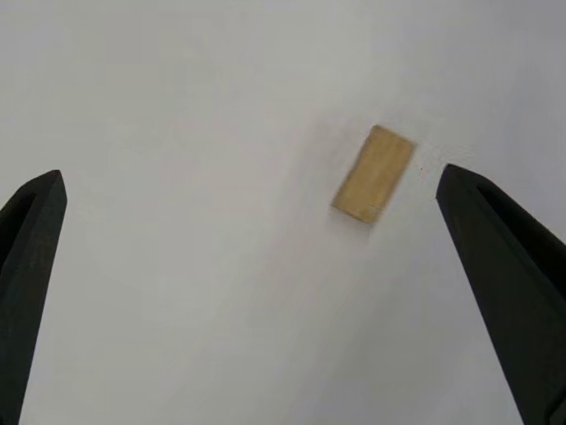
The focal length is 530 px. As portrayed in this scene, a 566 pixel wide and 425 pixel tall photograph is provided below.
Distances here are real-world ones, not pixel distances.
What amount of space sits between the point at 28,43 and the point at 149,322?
23.9 cm

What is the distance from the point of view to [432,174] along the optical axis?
0.381m

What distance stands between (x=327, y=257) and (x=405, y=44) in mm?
160

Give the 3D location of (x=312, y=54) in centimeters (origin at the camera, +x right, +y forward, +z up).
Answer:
(2.0, 38.8, 11.4)

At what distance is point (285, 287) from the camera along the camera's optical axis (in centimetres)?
38.3

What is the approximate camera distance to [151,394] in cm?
38.3

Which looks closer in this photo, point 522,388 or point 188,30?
point 522,388

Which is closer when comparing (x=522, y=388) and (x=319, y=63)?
(x=522, y=388)

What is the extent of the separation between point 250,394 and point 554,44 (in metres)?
0.319

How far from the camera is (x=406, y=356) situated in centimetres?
37.7

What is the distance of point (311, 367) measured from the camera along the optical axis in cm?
38.0

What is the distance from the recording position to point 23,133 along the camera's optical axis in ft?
1.297

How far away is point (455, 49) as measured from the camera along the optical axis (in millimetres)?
384

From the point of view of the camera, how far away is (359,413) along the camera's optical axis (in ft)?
1.238

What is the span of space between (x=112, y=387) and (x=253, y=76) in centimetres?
25.4

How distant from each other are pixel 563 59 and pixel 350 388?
0.874 ft

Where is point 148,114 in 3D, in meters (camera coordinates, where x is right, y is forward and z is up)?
(-0.102, 0.392, 0.074)

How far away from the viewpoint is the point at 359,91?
0.386 m

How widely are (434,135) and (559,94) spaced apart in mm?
85

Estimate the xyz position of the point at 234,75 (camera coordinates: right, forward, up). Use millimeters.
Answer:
(-37, 390, 101)
